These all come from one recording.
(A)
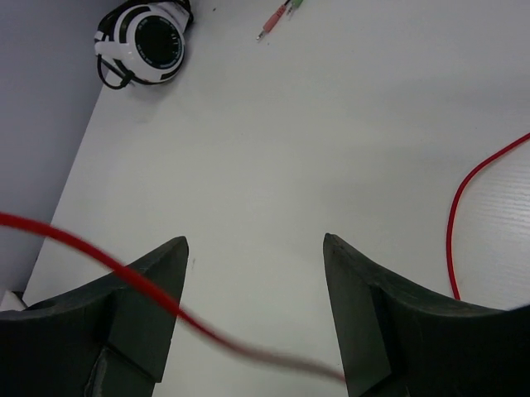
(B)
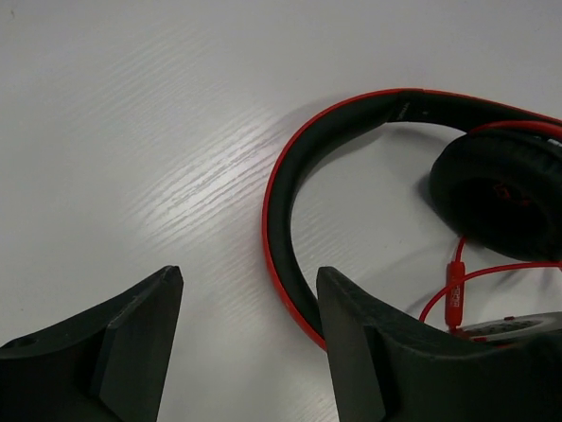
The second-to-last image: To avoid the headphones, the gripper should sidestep right.
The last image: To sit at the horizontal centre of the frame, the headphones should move left.
